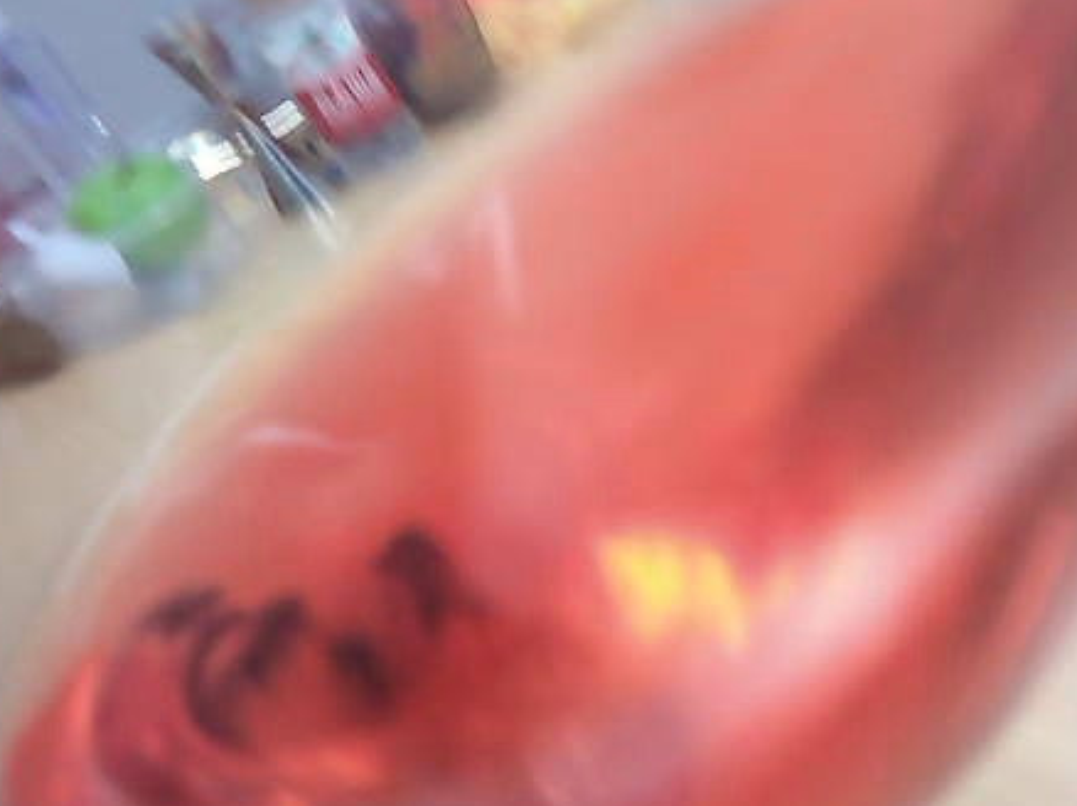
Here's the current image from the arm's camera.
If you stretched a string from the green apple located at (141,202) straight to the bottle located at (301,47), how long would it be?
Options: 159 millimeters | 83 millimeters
159 millimeters
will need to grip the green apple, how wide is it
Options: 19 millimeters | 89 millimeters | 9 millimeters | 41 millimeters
89 millimeters
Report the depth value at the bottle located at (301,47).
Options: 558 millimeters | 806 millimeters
806 millimeters
